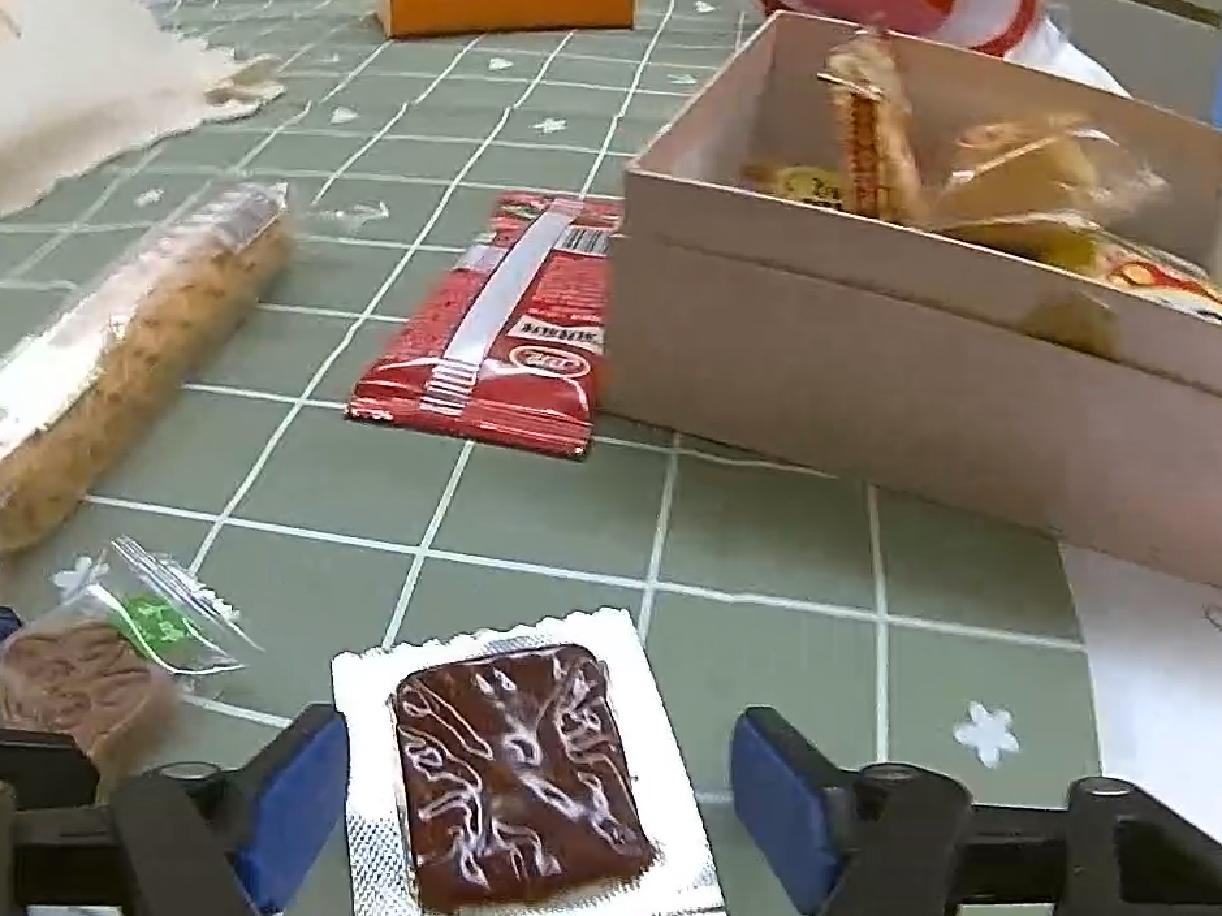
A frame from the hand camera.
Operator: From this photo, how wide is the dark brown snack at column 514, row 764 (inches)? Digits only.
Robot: 1.5
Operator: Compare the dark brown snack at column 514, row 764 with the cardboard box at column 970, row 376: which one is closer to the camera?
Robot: dark brown snack
